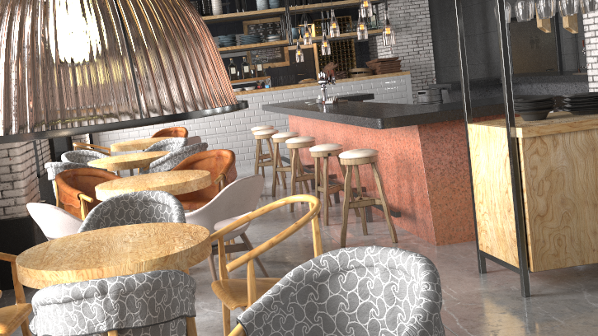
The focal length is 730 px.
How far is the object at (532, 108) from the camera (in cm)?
467.0
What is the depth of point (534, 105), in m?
4.63
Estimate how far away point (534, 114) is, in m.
4.64
